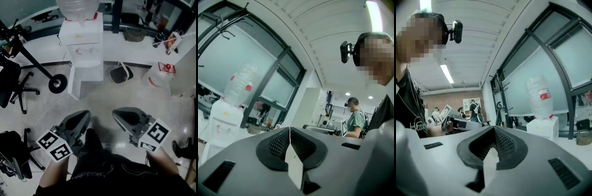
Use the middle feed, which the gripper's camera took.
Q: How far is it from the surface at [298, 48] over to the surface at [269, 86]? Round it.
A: I get 5 ft.
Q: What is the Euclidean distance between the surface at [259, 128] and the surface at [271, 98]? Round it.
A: Approximately 2 ft.
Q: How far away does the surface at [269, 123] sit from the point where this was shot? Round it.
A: Depth: 5 ft.
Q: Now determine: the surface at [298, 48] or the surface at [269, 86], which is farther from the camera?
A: The surface at [298, 48], it's more distant.
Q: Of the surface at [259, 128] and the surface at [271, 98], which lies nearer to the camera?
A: The surface at [259, 128] is nearer.
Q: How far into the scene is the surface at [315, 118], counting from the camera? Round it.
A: Close to 5 ft.
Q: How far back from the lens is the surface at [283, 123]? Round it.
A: It's about 5 ft away.
